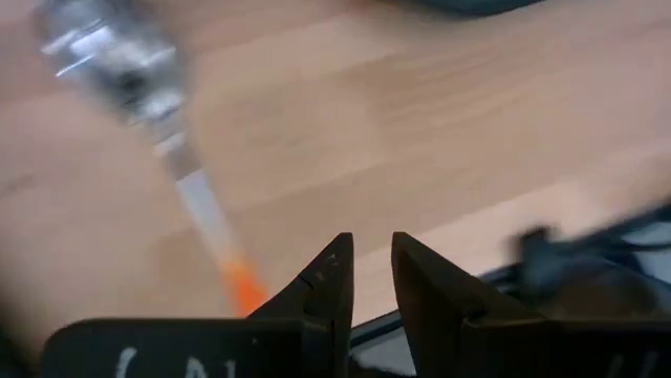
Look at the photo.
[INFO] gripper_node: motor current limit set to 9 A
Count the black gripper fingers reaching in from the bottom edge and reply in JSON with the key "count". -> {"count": 2}
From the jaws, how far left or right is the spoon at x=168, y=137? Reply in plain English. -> The TCP must translate sideways to align with the spoon at x=168, y=137, by 3.4 in to the left.
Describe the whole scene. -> A blurry view looks down on a light wooden surface, with a shiny silver spoon that has an orange patch on its handle lying on the left. Black gripper fingers reach in from the bottom edge. Dark, unclear objects are partly visible at the top and in the lower right.
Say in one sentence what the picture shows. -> The picture shows a black gripper above a wooden surface with a silver spoon and some blurry dark objects around the edges.
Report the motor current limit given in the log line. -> The motor current limit is 9 A.
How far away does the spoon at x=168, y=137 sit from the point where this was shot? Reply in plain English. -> The distance from the camera to the spoon at x=168, y=137 is 5.9 in.
